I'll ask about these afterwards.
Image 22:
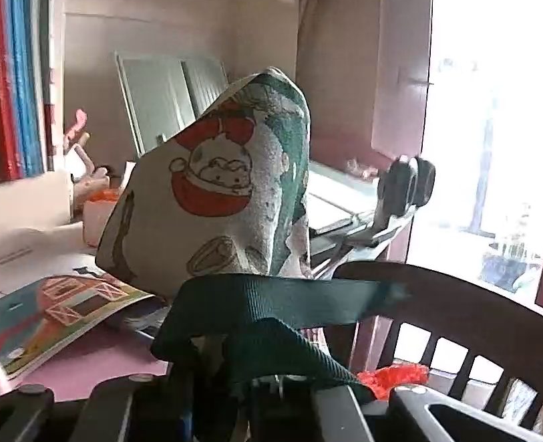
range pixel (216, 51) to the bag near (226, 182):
124.9 centimetres
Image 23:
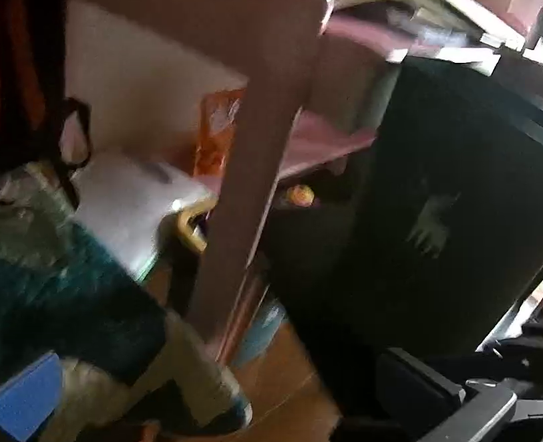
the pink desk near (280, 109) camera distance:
51.4 centimetres
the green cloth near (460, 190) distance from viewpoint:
41.9 centimetres
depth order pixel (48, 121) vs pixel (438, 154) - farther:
pixel (48, 121)
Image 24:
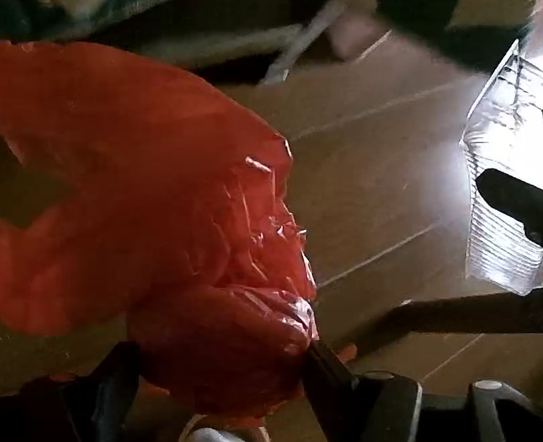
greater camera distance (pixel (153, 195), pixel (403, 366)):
pixel (403, 366)
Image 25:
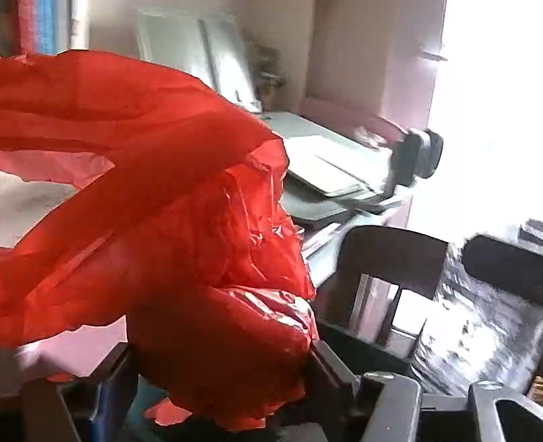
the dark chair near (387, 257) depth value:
64.6 centimetres
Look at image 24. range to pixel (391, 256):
50.1 centimetres
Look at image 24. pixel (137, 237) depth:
13.2 centimetres
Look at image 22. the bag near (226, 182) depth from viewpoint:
13.2 centimetres
